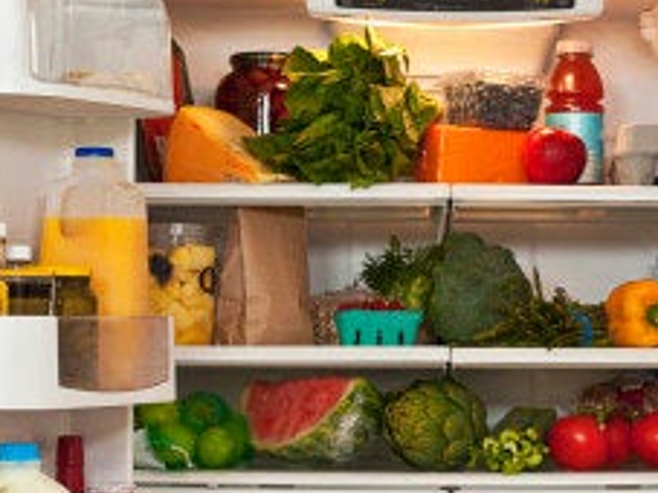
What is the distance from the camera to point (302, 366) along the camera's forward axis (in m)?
3.34

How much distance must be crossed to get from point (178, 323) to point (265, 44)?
2.00 ft

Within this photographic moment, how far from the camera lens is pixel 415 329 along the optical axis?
3158 mm

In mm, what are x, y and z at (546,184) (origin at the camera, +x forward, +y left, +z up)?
(3157, -329, 94)

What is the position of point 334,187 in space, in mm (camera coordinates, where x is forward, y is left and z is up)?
(3083, -9, 88)

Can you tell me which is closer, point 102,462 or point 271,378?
point 102,462

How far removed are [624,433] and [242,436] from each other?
0.59m

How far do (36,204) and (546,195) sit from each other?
0.77 m

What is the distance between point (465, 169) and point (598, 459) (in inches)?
19.2

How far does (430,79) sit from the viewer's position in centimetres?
347

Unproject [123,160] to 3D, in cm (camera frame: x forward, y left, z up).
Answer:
(282, 28, 12)

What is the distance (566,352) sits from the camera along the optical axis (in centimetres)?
310

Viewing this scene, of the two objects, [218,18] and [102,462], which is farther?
[218,18]

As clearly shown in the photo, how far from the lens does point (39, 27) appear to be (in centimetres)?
250

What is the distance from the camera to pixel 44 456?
9.07 ft

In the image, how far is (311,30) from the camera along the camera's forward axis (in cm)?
349

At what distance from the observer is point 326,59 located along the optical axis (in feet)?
10.6

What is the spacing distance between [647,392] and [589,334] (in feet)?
0.55

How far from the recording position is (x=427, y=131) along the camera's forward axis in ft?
10.5

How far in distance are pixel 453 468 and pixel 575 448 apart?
188 millimetres
